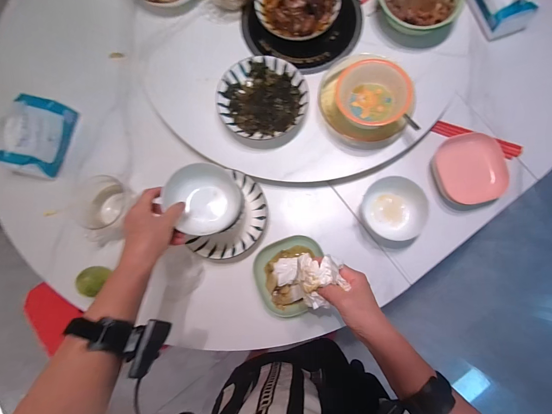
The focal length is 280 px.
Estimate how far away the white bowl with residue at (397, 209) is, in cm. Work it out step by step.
Edges: (358, 211), (428, 210)
Real size ~ 14.2 cm
Size in the image = sqrt((428 - 358)**2 + (211 - 210)**2) = 70 px
Distance from the camera = focal length * real size / size in the image = 280 * 14.2 / 70 = 56.8 cm
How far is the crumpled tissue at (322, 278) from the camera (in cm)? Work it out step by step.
Edges: (324, 255), (324, 307)
Real size ~ 7.6 cm
Size in the image = 307 - 255 = 52 px
Distance from the camera = focal length * real size / size in the image = 280 * 7.6 / 52 = 40.9 cm
